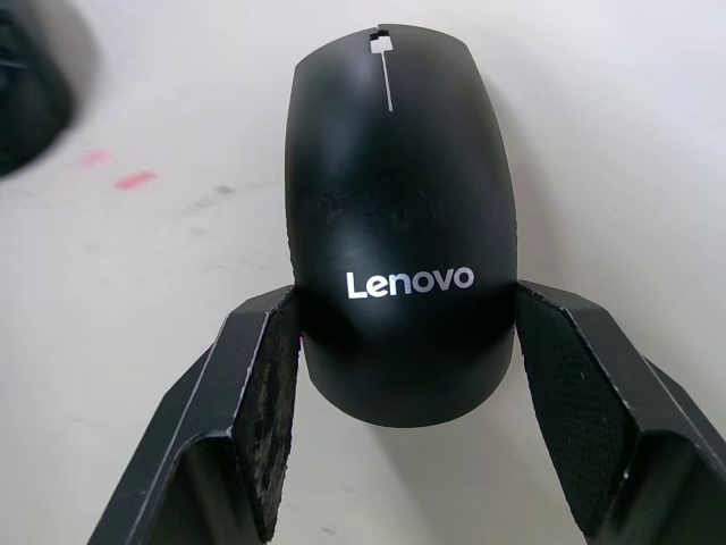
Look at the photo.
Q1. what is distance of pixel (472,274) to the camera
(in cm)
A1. about 8.9 cm

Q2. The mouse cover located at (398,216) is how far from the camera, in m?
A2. about 0.089 m

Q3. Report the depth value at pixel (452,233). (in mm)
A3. about 89 mm

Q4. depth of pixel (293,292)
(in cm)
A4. about 9.6 cm

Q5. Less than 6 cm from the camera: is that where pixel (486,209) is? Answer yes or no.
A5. no

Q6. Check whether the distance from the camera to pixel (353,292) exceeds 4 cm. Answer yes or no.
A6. yes

